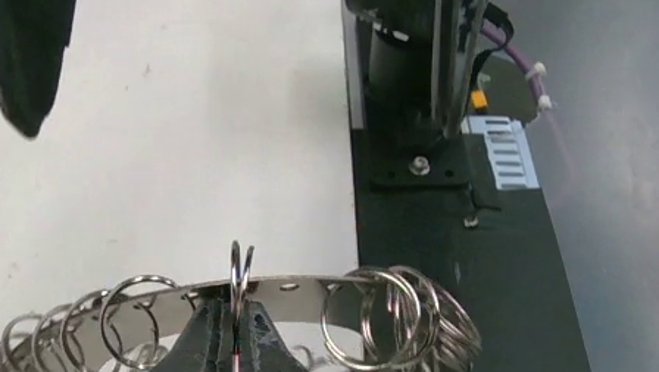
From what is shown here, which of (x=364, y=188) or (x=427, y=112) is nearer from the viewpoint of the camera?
(x=364, y=188)

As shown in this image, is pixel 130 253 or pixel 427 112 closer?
pixel 130 253

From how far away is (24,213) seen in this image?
0.42 m

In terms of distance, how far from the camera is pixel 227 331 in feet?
0.39

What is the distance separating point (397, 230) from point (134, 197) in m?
0.18

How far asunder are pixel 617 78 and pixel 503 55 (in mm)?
85

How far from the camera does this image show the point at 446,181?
44.8 cm

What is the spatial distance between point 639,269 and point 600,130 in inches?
4.68

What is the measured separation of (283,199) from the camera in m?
0.44

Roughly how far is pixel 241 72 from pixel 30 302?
245 mm

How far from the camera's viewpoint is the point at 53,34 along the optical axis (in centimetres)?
14.4

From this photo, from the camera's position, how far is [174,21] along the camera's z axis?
0.56m

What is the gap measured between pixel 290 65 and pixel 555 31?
221 millimetres

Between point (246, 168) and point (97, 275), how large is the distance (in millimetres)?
129

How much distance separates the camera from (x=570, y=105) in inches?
20.11

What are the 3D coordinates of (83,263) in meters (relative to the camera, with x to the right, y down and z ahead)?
(-0.162, 0.051, 0.400)

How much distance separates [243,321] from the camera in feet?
0.41

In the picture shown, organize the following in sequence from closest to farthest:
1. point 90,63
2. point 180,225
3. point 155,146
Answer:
point 180,225, point 155,146, point 90,63

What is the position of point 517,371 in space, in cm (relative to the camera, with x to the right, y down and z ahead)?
(10.5, 10.5, 36.9)

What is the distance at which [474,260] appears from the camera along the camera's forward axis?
1.361ft

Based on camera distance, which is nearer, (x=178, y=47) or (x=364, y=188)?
(x=364, y=188)

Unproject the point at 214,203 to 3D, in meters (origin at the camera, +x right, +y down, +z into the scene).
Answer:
(-0.080, 0.012, 0.435)

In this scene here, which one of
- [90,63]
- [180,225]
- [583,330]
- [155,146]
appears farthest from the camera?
[90,63]
